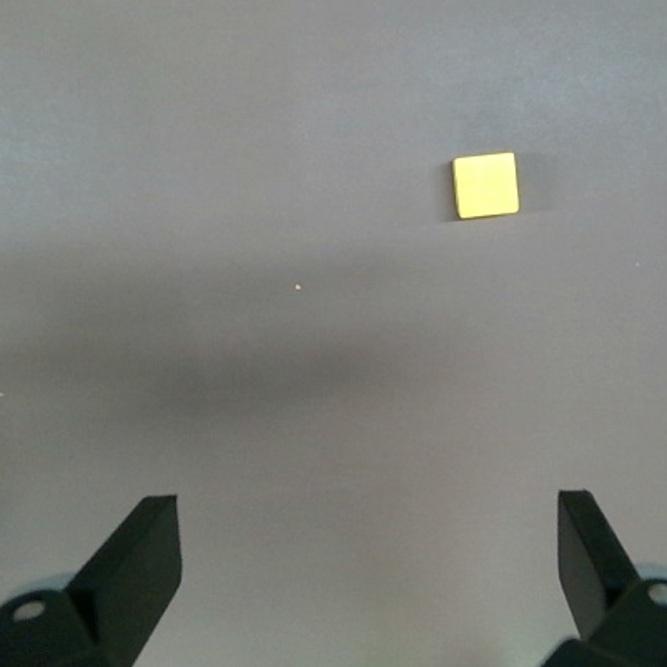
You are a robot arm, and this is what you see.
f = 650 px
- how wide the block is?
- About 5.4 centimetres.
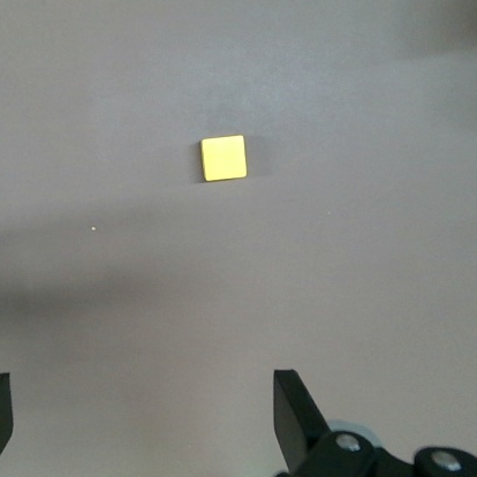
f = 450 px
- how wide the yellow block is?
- About 5.2 centimetres.
